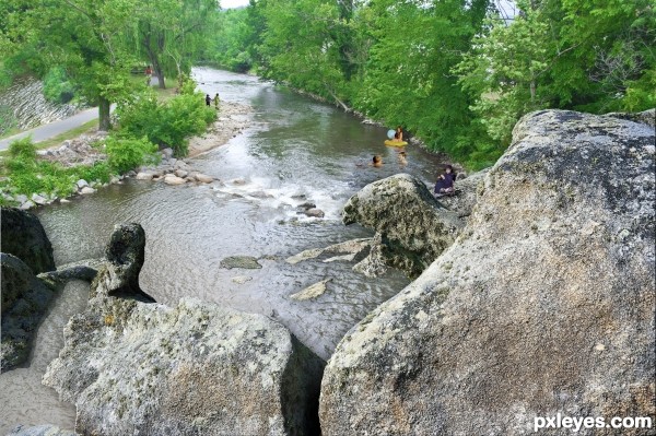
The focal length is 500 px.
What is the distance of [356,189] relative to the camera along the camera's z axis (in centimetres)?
2842

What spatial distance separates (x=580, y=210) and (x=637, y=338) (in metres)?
1.90

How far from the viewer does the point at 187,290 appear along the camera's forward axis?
17.2 m

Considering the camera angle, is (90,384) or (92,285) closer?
(90,384)

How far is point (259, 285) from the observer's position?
17.5m

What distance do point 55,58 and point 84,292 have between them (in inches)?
1068

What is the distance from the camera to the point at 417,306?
25.2 ft

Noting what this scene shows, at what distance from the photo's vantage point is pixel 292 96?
2689 inches

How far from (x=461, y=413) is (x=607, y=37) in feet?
72.4

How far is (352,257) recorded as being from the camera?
19344 millimetres

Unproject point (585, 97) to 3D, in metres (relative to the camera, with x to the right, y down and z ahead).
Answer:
(13.14, -6.14, 25.28)

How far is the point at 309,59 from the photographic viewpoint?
195 feet

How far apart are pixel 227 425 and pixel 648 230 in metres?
6.82

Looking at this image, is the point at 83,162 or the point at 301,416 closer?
the point at 301,416

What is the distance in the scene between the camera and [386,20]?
1417 inches

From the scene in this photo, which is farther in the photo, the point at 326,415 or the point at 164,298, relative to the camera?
the point at 164,298

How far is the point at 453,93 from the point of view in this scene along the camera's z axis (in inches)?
1313

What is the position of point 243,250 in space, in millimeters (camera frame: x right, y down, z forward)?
(-3503, 1356, 20484)

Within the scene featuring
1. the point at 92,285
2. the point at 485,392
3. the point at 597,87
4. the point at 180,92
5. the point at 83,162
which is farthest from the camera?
the point at 180,92

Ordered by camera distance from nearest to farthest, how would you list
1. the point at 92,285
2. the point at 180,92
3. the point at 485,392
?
the point at 485,392
the point at 92,285
the point at 180,92

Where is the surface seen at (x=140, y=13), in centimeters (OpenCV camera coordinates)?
(-1793, -1955, 4738)

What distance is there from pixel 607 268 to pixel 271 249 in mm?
15084

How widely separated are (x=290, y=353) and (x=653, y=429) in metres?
5.20
